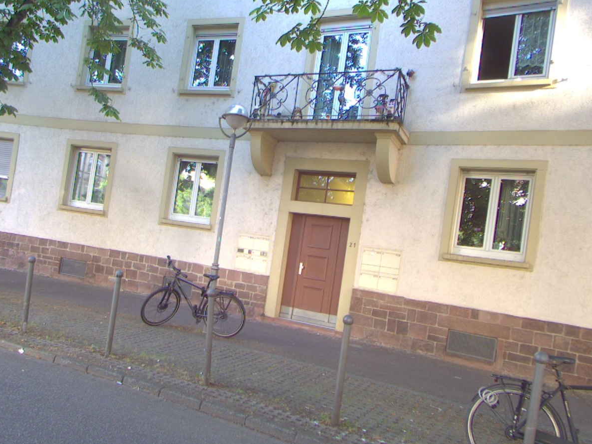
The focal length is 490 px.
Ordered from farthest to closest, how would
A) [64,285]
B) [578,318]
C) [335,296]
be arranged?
[64,285] → [335,296] → [578,318]

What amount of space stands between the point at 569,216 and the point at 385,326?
11.5 ft

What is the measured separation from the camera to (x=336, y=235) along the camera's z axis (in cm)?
1038

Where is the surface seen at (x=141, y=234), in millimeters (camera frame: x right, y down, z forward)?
(-3735, 295, 11598)

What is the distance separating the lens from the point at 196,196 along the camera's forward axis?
1156cm

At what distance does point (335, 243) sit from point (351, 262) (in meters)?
0.63

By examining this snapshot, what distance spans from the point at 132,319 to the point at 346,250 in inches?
175

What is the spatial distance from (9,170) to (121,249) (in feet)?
13.1

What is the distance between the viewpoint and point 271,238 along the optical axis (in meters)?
10.6

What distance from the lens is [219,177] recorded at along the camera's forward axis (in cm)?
1114

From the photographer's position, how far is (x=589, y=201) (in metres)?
8.40

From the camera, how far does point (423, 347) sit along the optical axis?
9.10 meters

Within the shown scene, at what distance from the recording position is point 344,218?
10243mm

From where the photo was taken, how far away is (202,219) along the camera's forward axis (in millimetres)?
11402

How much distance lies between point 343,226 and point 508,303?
3.33 metres

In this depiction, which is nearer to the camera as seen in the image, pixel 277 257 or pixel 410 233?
pixel 410 233

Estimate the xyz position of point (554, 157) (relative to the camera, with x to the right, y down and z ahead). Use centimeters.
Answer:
(426, -101, 871)

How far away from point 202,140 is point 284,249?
3.20 meters

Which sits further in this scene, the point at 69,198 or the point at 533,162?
the point at 69,198

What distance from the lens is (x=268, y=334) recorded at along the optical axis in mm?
8855

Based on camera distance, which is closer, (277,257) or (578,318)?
(578,318)

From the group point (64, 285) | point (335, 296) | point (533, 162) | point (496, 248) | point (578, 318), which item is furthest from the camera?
point (64, 285)

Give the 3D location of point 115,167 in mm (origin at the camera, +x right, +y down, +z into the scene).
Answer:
(-4495, -1324, 11939)
